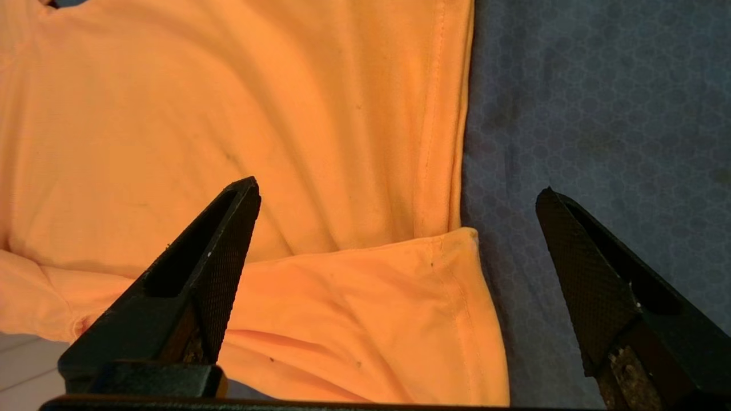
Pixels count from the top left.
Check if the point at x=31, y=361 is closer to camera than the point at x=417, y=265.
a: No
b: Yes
a
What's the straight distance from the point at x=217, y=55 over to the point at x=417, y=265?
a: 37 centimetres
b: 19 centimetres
b
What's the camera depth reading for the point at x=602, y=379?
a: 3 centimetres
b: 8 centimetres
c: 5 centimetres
b
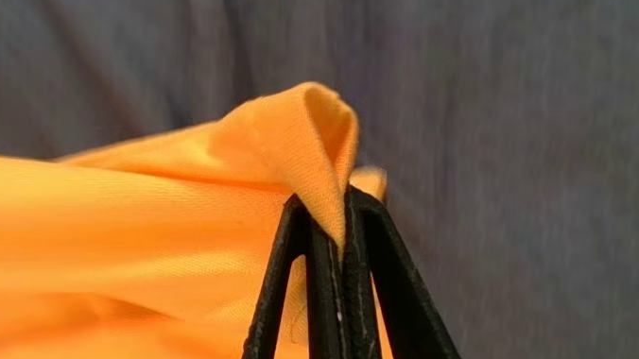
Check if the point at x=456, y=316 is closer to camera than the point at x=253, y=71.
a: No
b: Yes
b
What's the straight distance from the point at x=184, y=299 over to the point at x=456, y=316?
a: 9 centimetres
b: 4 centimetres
a
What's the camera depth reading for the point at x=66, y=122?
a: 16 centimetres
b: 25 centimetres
b
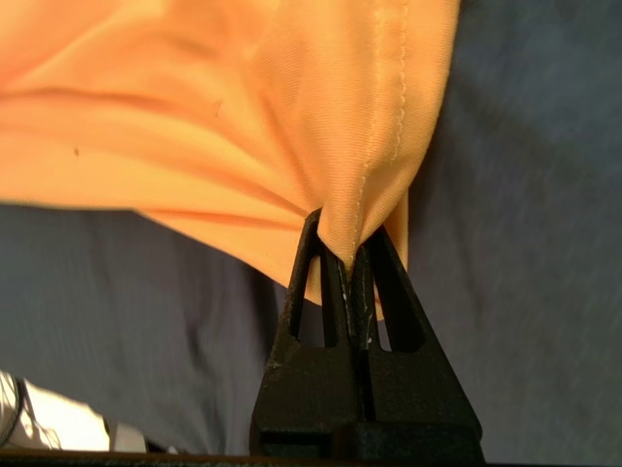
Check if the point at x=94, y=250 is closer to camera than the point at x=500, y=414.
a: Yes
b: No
b
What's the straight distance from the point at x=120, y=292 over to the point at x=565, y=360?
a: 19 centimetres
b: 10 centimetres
a
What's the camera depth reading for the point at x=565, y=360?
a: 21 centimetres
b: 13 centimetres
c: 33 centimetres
b
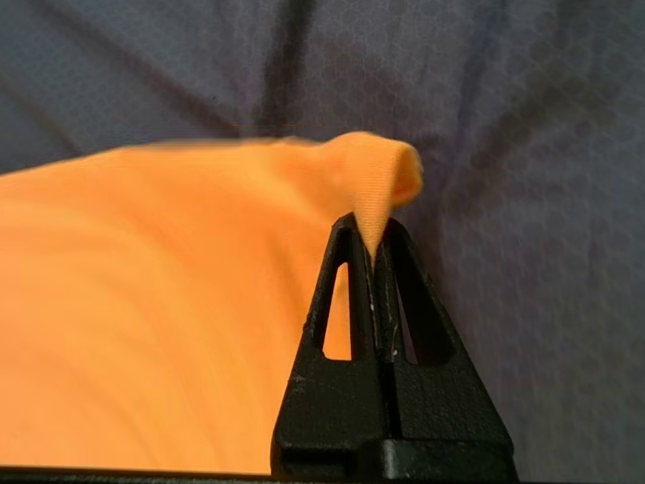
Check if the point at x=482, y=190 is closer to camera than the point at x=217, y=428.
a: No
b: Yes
b
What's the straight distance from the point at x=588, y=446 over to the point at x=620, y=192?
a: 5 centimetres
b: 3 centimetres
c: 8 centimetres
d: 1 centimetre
c
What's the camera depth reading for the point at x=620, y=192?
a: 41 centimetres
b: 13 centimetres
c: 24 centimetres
b
